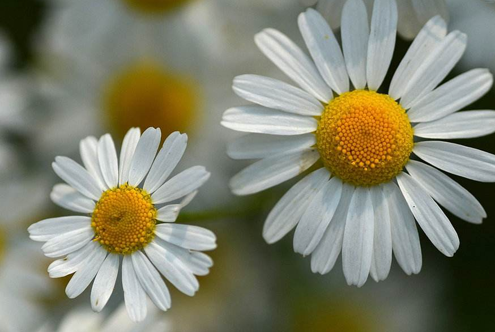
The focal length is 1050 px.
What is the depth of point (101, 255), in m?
0.138
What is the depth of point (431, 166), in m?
0.141
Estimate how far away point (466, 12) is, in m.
0.179
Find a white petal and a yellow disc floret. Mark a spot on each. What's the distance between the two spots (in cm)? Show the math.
White petal: at (358, 238), depth ≈ 13.9 cm
Yellow disc floret: at (365, 137), depth ≈ 13.9 cm
Difference in the image plane ≈ 1.3 cm
Depth difference = 13.9 − 13.9 = 0.0 cm
Total distance = √(difference in the image plane² + depth difference²) = √(1.3² + 0.0²) = 1.3 cm
